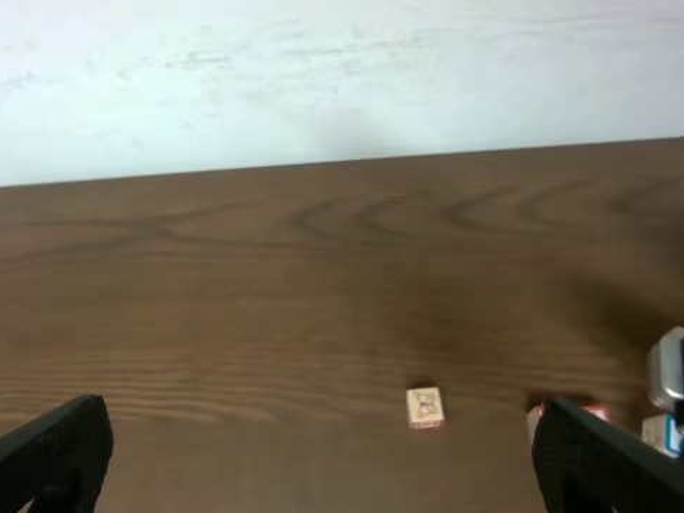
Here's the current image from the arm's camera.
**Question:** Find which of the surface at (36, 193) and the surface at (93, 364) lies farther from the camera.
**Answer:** the surface at (36, 193)

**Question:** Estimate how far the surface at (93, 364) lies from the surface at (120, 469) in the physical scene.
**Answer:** ~12.7 centimeters

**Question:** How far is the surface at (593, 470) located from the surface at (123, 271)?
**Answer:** ~59.9 centimeters

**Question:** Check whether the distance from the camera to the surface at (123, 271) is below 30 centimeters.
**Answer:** no

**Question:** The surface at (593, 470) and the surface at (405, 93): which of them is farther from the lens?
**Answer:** the surface at (405, 93)

